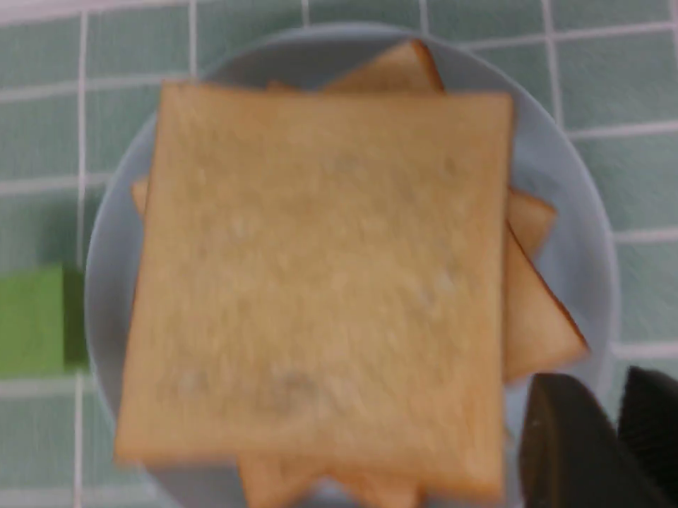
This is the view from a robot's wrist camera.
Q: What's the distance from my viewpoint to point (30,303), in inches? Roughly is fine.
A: 9 inches
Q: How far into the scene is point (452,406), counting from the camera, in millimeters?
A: 174 millimeters
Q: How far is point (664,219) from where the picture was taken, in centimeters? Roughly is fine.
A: 24 centimeters
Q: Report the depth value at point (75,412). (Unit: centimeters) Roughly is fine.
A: 25 centimeters
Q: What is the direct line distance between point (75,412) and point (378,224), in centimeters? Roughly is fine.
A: 15 centimeters
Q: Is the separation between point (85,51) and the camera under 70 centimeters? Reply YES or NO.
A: YES
